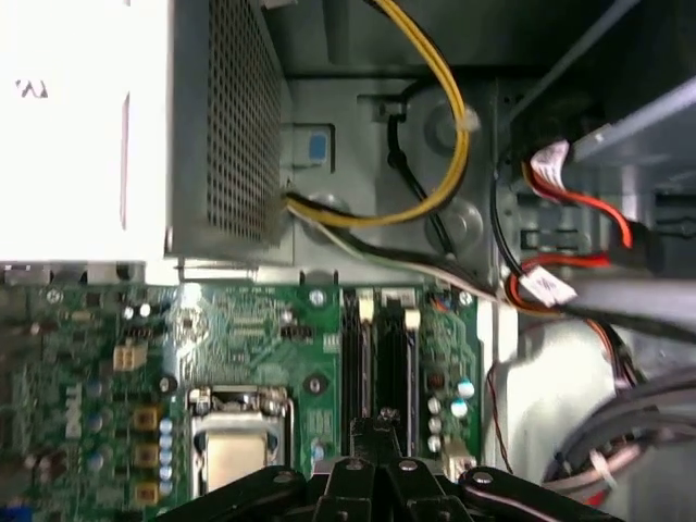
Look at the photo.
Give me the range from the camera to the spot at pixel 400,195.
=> Roughly 0.225 metres from the viewpoint.
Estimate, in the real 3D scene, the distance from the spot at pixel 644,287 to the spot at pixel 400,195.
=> I'd say 0.132 metres.
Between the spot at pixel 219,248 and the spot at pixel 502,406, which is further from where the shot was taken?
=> Probably the spot at pixel 502,406.
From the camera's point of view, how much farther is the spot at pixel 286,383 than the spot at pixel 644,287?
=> Estimated 0.104 metres.
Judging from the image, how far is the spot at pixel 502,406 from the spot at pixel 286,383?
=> Straight line: 0.113 metres.
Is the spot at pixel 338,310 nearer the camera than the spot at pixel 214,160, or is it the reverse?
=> The spot at pixel 214,160.
